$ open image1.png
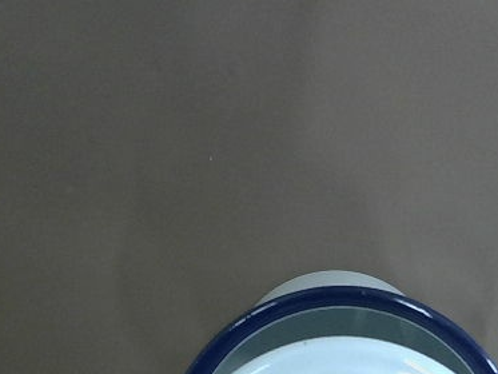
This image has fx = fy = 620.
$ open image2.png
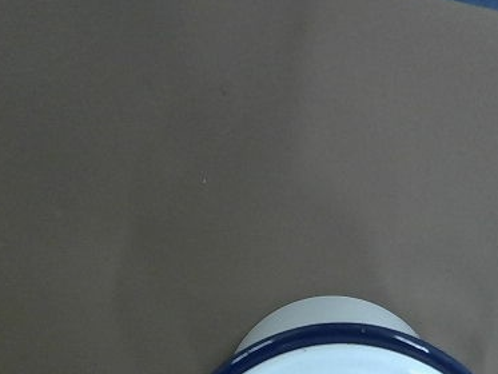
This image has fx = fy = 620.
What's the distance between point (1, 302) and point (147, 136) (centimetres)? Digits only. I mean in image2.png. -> 10.0
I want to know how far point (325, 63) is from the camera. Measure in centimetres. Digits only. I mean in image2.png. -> 27.6
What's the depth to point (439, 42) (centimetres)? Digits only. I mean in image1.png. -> 27.6
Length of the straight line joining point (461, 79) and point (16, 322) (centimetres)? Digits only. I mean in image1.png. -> 23.3
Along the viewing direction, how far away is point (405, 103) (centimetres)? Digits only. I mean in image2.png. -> 27.2
